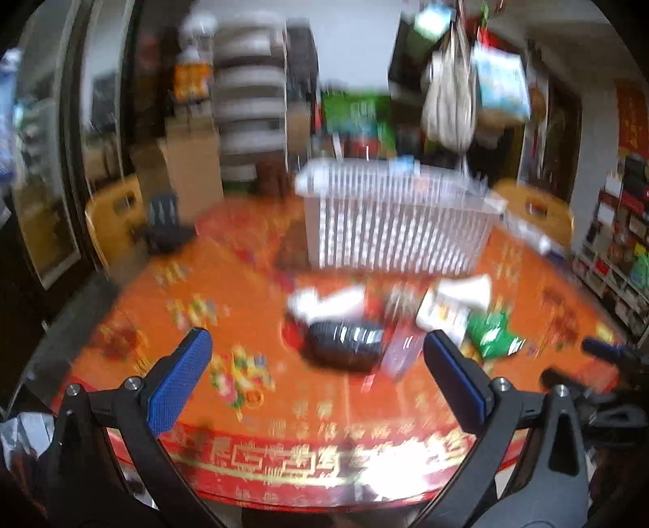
1. How far back from the lens is the point at (152, 100)?
86.0 cm
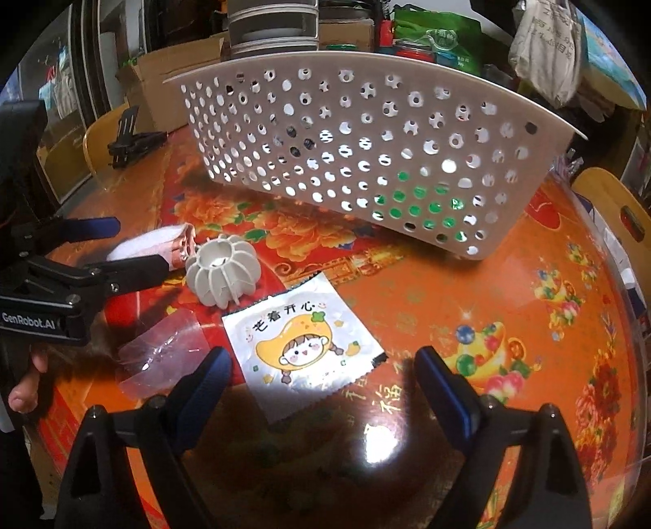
2. How far back from the lens is the point at (132, 387)?
9.6 cm
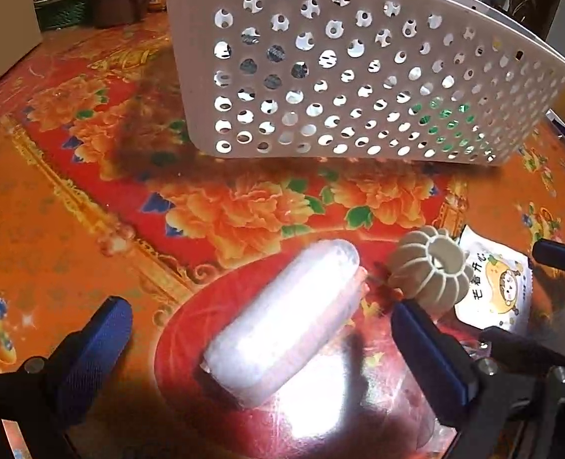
3. How far back from the lens is the point at (165, 106)?
21.8 cm
